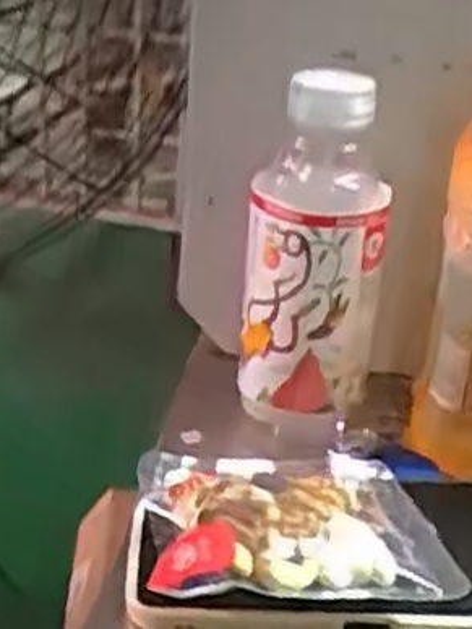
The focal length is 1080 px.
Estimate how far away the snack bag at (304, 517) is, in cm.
44.0
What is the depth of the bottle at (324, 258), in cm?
52.7
